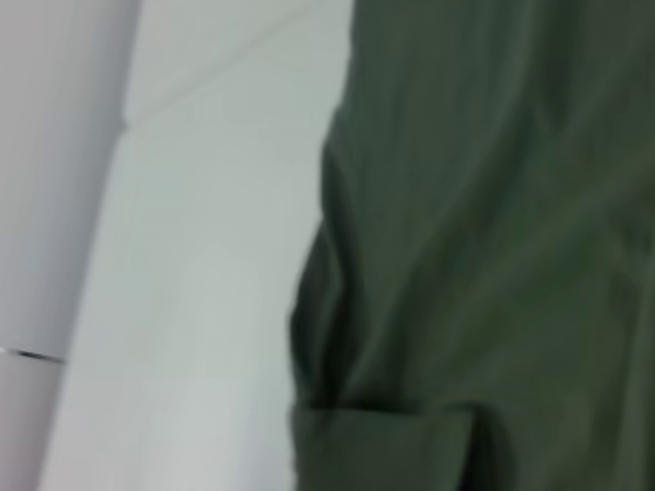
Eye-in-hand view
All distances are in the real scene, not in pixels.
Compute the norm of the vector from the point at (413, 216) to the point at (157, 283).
315mm
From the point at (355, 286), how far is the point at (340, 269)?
Somewhere around 12mm.
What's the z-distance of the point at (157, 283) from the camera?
Depth: 714mm.
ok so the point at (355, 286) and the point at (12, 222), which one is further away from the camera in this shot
The point at (12, 222) is more distant.
